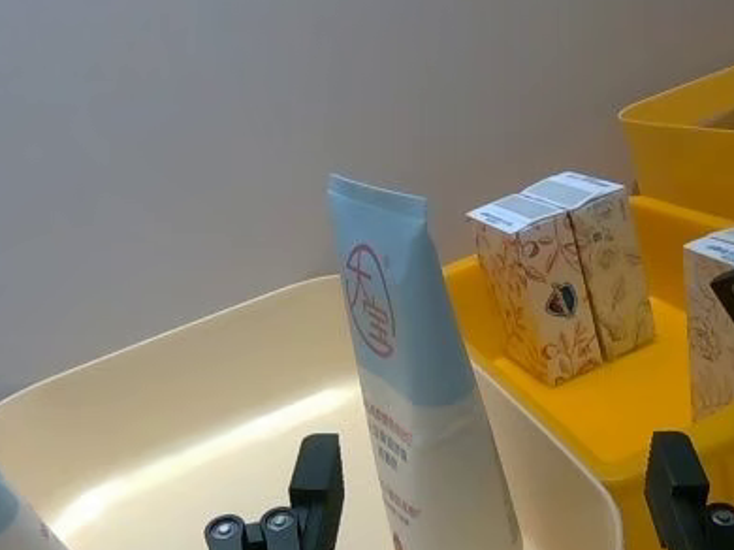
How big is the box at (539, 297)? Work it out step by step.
Real size ≈ 10.9 cm
Opposite edges: (513, 197), (562, 380)
Size in the image = √((562 - 513)² + (380 - 197)²) = 189 px
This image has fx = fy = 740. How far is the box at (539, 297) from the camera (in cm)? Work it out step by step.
Distance from the camera = focal length · real size / size in the image = 740 · 10.9 / 189 = 42.7 cm
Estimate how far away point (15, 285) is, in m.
0.416
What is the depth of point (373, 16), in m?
0.447
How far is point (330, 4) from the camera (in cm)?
43.5
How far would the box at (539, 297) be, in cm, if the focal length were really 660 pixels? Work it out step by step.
Distance from the camera = focal length · real size / size in the image = 660 · 10.9 / 189 = 38.1 cm
